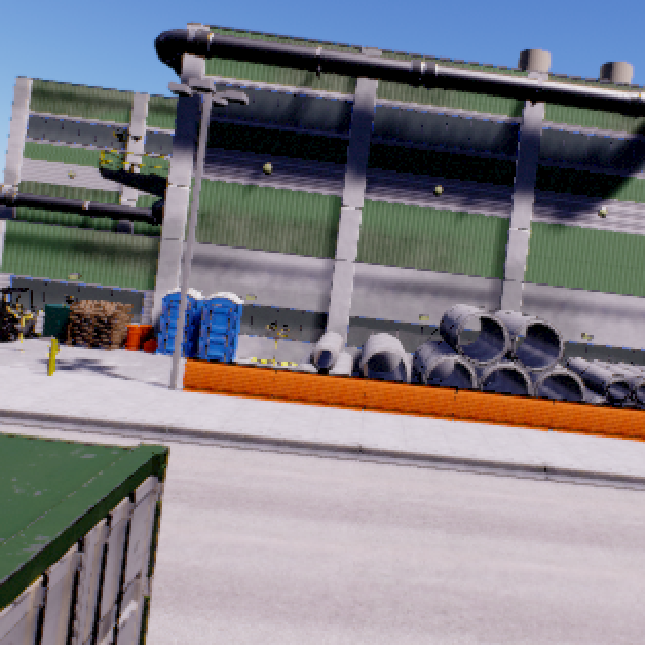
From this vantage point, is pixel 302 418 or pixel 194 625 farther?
pixel 302 418

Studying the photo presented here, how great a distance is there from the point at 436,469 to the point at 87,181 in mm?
38512

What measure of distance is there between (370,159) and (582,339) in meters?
13.3

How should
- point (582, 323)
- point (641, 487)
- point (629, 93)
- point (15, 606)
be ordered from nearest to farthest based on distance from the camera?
point (15, 606), point (641, 487), point (629, 93), point (582, 323)

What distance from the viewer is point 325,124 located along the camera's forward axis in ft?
100

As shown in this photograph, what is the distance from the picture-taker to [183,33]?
94.9 ft

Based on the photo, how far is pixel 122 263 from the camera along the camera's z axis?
31670 millimetres

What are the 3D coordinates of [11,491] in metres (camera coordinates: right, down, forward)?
(-1.55, 0.84, 3.66)

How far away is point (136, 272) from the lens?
3166 centimetres

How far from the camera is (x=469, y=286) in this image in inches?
1203

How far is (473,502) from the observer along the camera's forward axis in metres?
14.9

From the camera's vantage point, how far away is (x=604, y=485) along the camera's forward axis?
16886 millimetres

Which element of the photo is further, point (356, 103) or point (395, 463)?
point (356, 103)

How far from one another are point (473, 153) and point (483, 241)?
423cm

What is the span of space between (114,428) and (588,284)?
2215cm

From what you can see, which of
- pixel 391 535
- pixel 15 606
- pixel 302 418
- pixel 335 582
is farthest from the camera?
pixel 302 418

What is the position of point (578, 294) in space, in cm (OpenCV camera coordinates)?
(1234, -139, 3018)

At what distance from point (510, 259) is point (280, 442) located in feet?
55.6

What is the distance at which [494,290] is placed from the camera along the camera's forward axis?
30.5 metres

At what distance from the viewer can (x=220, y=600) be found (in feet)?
32.8

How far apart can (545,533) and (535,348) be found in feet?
49.4

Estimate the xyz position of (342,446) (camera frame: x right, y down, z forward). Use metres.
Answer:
(0.63, 3.20, 17.72)

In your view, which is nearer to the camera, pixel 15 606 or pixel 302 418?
pixel 15 606
